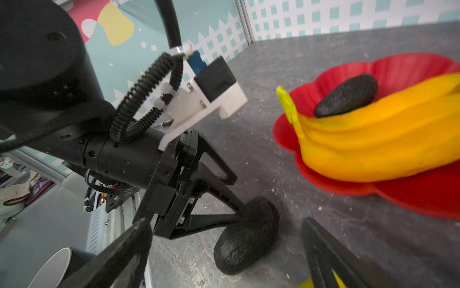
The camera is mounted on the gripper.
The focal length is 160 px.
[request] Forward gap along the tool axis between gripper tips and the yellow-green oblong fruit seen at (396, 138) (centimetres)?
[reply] 10.0 cm.
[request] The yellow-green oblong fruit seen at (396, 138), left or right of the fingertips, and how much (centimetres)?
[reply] 19.7 cm right.
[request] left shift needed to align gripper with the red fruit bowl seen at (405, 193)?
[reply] No.
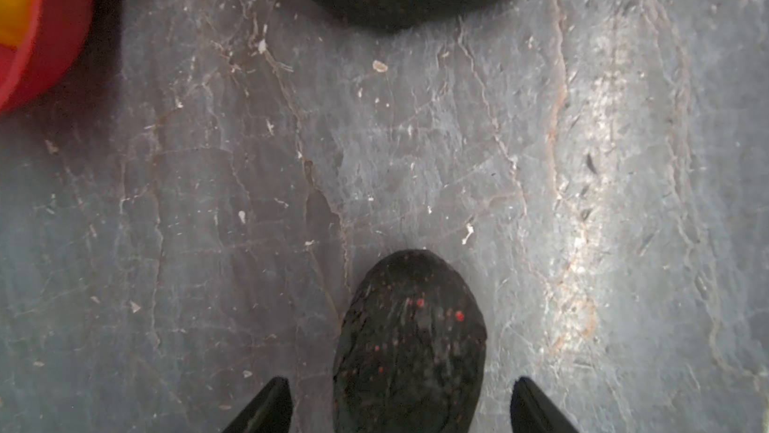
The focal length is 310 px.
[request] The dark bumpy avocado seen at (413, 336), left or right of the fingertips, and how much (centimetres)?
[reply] 0.5 cm right.
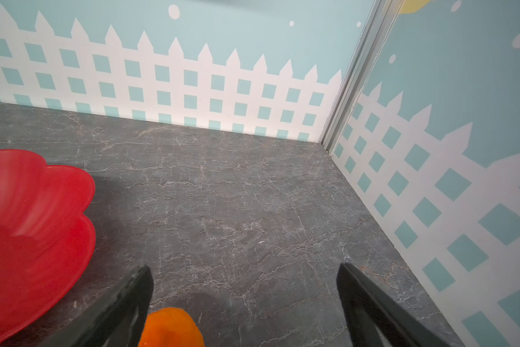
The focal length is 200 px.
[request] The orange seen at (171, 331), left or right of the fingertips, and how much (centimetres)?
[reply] 4.8 cm left.
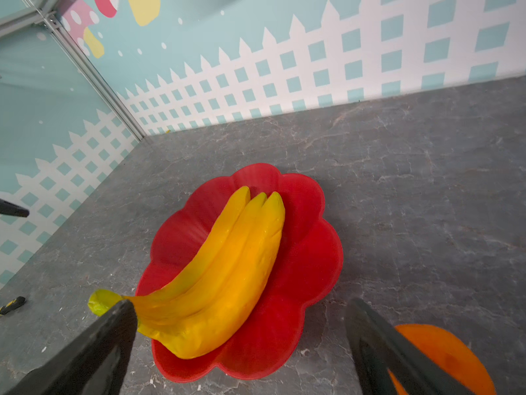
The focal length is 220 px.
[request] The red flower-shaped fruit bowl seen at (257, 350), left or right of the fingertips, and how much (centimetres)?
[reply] 1.7 cm right.
